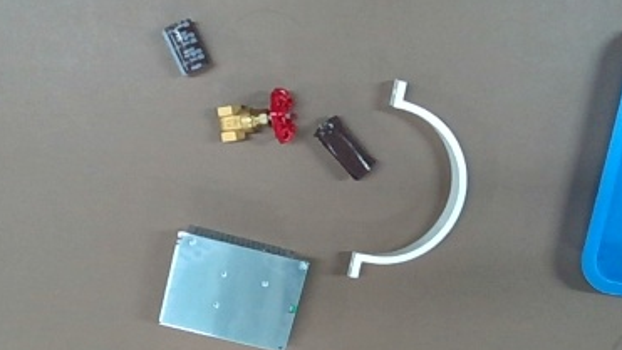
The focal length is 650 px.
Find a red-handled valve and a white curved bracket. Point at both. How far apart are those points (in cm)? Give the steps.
Red-handled valve: at (284, 124), depth ≈ 60.4 cm
White curved bracket: at (458, 169), depth ≈ 62.8 cm
Difference across the image ≈ 17.5 cm
Depth difference = 62.8 - 60.4 = 2.4 cm
Distance = √(difference across the image² + depth difference²) = √(17.5² + 2.4²) = 17.7 cm
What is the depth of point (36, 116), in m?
0.649
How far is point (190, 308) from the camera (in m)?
0.645
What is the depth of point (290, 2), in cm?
62.3
